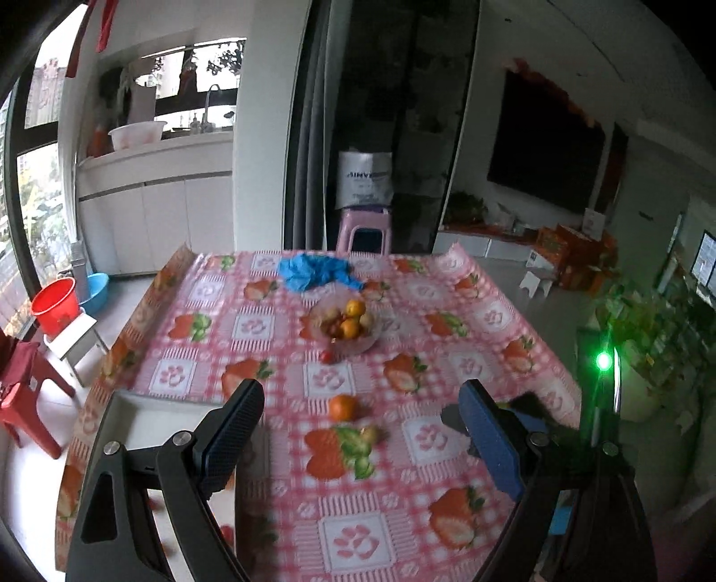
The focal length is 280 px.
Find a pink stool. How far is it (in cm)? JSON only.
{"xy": [351, 219], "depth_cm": 141.0}
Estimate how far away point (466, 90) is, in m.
1.357
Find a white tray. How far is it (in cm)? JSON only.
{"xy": [138, 421], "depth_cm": 26.9}
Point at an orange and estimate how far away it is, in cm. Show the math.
Pixel: (341, 407)
Opposite edges: (328, 408), (358, 408)
Size in the image = 358 - 328 = 30 px
Actual size ≈ 3.9 cm
Depth = focal length * actual size / size in the image = 280 * 3.9 / 30 = 36.4 cm
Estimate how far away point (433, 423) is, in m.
0.362
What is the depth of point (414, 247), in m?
2.050
